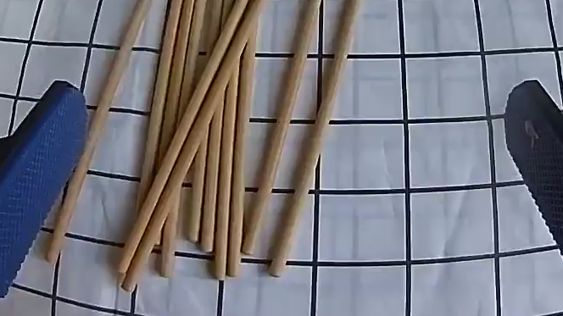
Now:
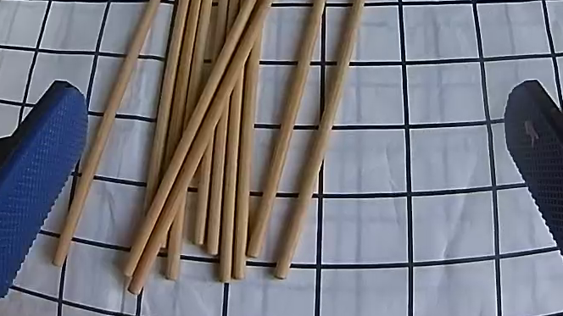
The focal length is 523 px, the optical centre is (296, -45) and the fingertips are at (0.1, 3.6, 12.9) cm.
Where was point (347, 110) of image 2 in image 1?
[344, 104]
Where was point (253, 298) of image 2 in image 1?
[248, 296]
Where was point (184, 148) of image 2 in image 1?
[179, 143]
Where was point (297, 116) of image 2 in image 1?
[293, 110]
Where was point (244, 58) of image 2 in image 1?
[240, 50]
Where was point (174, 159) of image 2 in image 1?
[168, 154]
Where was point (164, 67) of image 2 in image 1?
[158, 59]
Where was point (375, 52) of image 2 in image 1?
[373, 44]
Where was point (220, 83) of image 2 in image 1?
[215, 76]
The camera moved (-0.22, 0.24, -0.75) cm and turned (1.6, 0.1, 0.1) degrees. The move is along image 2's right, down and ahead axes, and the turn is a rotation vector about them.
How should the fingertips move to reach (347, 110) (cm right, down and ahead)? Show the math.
In image 1: (344, 104)
Lens distortion: too large to triangulate
Depth by eye ~ 28.4 cm
Right of the camera ~ 2.9 cm
Down from the camera ~ 8.7 cm
Offset = (right, down, depth) - fingertips = (2.9, 8.7, 28.4) - (0.1, 3.6, 12.9) = (2.8, 5.1, 15.5) cm
Between the fingers? no
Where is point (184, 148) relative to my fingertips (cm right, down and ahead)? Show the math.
In image 1: (179, 143)
Lens distortion: too large to triangulate
Depth by eye ~ 26.5 cm
Right of the camera ~ -6.1 cm
Down from the camera ~ 10.5 cm
Offset = (right, down, depth) - fingertips = (-6.1, 10.5, 26.5) - (0.1, 3.6, 12.9) = (-6.2, 6.9, 13.6) cm
Between the fingers? no
